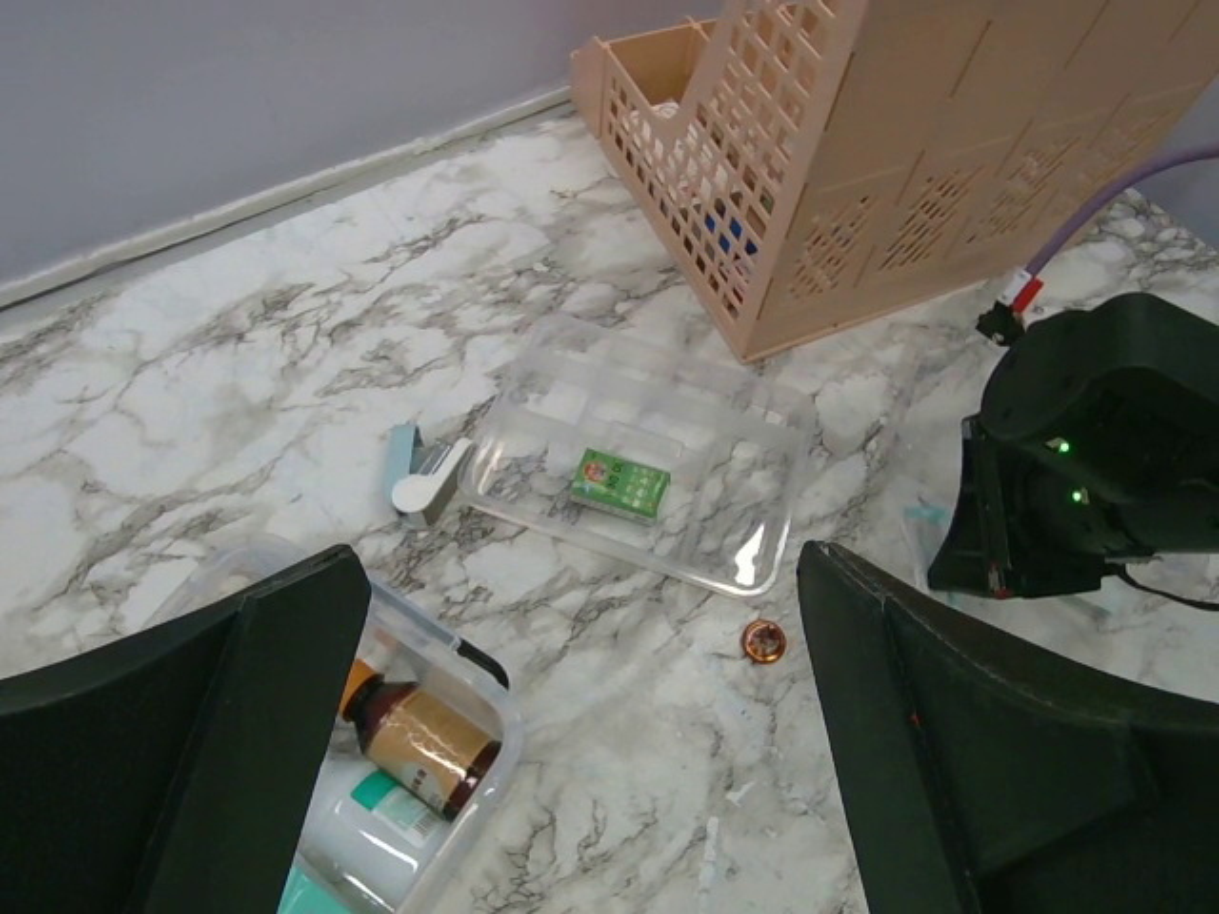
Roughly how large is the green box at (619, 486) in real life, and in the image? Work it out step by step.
Real size ≈ 5.6 cm
Endpoints: (577, 472), (662, 500)
Size in pixels = √((662 − 577)² + (500 − 472)²) = 89 px
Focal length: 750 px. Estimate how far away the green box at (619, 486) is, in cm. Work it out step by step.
Depth = focal length × real size ÷ size in pixels = 750 × 5.6 ÷ 89 = 47.2 cm
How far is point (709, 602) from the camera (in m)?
0.460
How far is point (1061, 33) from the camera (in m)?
0.386
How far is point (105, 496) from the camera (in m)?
0.465
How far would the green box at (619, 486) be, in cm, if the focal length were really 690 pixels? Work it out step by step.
Depth = focal length × real size ÷ size in pixels = 690 × 5.6 ÷ 89 = 43.4 cm
